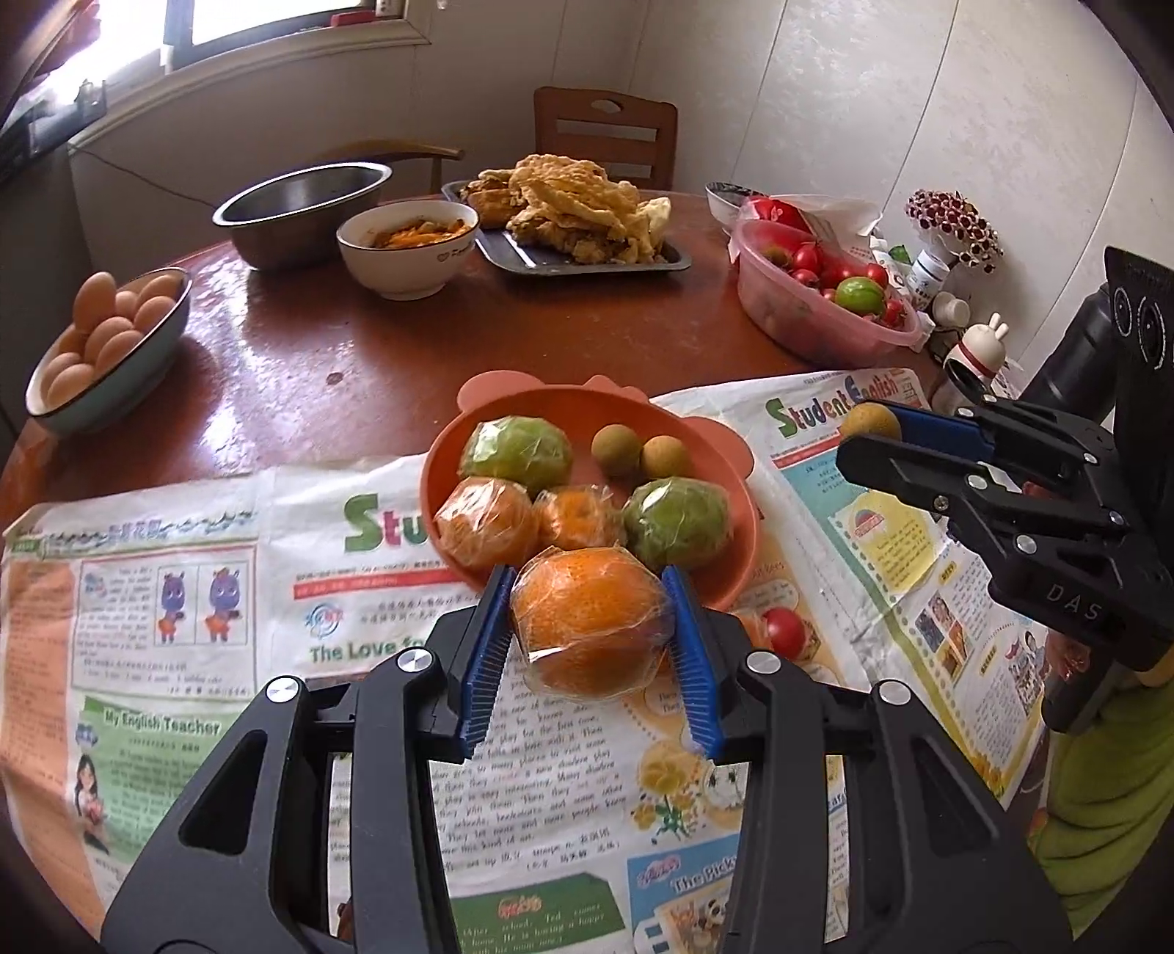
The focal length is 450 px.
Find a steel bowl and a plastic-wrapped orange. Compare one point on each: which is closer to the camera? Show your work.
Steel bowl: pixel (283, 223), depth ≈ 27.2 cm
Plastic-wrapped orange: pixel (593, 617), depth ≈ 9.1 cm
Comparison: 9.1 < 27.2
Closer to the camera: plastic-wrapped orange
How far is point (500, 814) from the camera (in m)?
0.131
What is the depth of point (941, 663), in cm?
19.7
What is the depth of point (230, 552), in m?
0.168
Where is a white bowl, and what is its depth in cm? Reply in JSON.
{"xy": [393, 273], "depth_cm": 28.2}
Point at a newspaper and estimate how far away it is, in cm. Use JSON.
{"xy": [588, 829], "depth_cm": 13.3}
